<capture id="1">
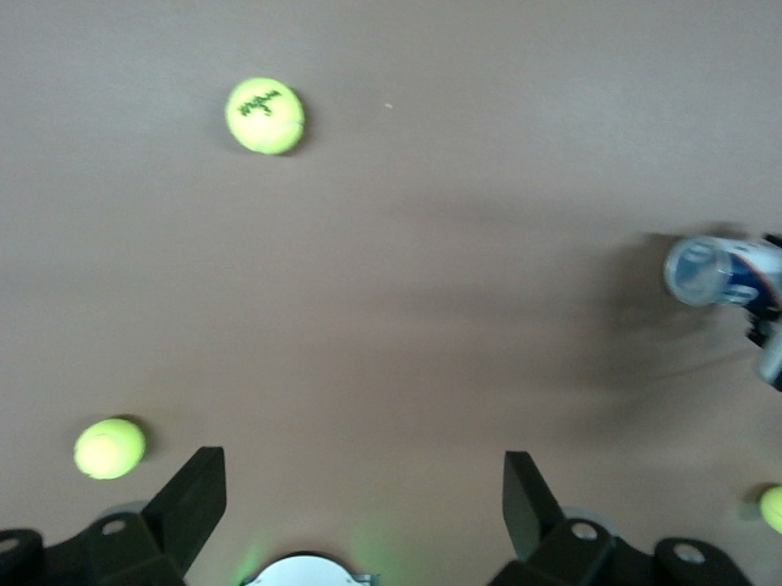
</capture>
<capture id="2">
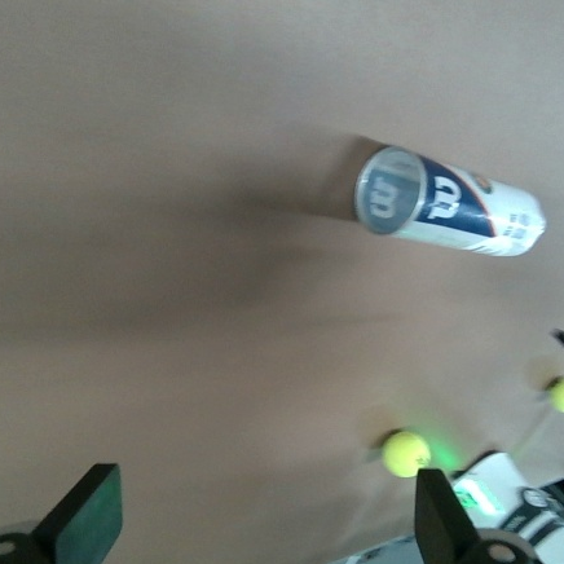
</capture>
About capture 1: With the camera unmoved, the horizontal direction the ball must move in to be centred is right.
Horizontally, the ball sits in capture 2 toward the right.
